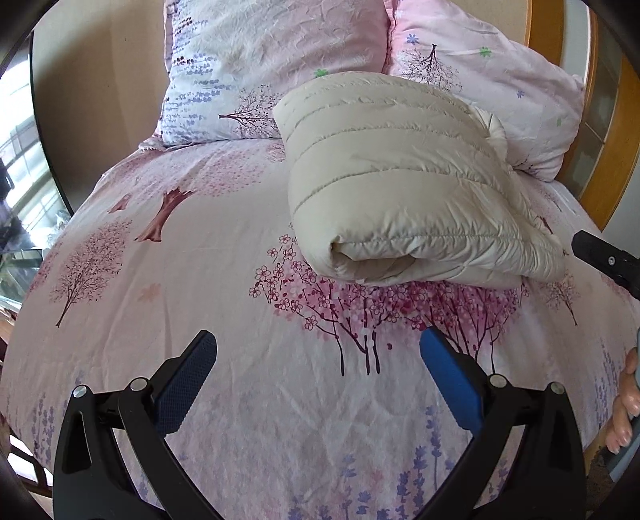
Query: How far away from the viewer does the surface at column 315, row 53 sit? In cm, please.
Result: 28.9 cm
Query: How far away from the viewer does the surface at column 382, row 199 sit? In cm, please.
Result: 11.5 cm
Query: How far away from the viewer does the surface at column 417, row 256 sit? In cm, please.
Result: 12.1 cm
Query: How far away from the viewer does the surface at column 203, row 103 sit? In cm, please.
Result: 31.6 cm
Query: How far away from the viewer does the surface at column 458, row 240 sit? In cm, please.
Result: 11.3 cm
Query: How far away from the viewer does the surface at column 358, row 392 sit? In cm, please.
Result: 14.2 cm
